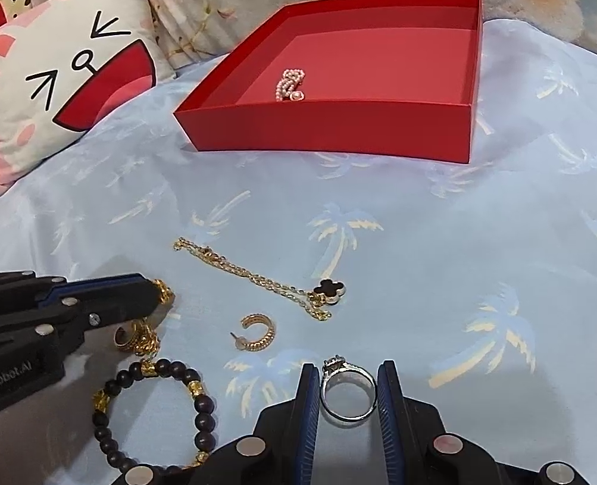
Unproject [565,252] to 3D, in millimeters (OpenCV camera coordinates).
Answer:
(133, 2, 150)

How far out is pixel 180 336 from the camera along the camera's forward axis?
0.172m

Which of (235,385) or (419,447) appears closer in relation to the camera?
(419,447)

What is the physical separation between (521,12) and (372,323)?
1.271 ft

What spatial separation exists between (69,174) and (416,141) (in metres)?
0.416

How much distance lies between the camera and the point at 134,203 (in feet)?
0.950

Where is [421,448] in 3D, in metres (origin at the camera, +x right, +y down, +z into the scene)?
(0.028, 0.048, 0.072)

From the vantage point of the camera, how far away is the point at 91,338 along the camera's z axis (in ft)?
0.606

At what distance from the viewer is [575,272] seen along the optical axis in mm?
141

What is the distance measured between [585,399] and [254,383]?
135mm

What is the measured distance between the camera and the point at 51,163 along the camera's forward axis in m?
0.484

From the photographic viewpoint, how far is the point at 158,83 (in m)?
0.554

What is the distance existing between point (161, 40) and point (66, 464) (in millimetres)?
726

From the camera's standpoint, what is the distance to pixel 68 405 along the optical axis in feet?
0.503

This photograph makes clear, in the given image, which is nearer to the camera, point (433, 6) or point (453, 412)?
point (453, 412)

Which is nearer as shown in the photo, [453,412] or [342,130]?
[453,412]

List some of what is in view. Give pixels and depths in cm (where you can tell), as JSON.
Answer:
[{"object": "red box", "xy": [347, 130], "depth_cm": 24.6}, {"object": "black clover charm", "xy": [329, 291], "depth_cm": 17.0}, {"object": "light blue cloth", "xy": [585, 272], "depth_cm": 13.9}, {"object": "silver ring", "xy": [347, 391]}, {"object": "dark bead bracelet", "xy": [151, 415]}, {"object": "gold hoop earring", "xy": [258, 332]}]

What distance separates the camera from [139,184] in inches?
12.35
